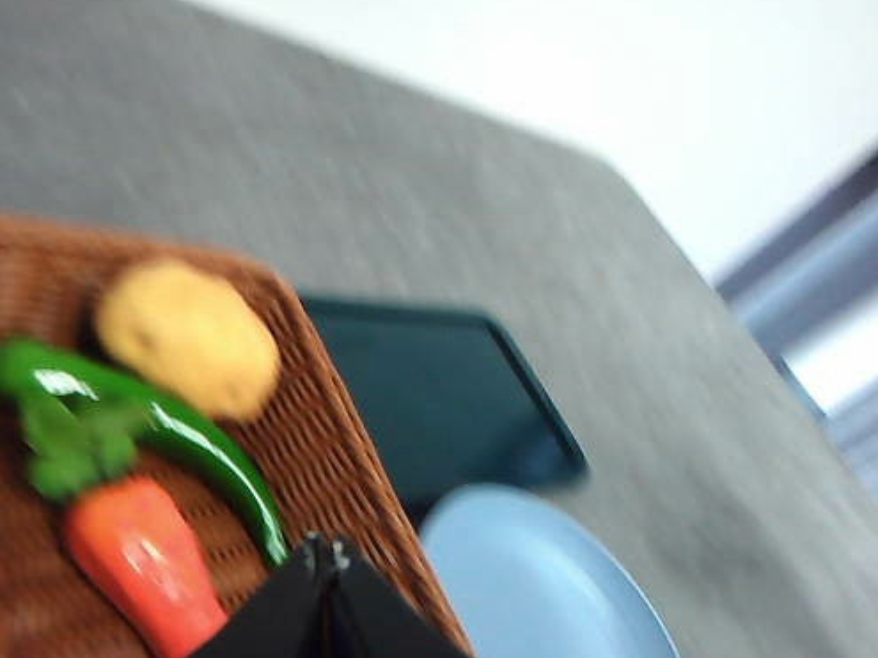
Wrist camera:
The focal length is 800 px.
For a loop over y counting up from 0 in top-left-origin pixel coordinates, which is reached first, the green pepper near x=180, y=431 or the carrot?
Answer: The green pepper
Right or left: which direction should I push the potato to widen its gap from the photo's centre line?
Answer: Left
Going by the picture, should the green pepper near x=180, y=431 be shifted left or right to make it less off-centre?
Answer: Right
If the image were mistakenly rotated 180 degrees, which side of centre would the potato land on, left or right?
Answer: Right
Assuming grippers parked at each side edge of the image and the closer one picks things up, will the right gripper pick up the carrot?
Answer: No
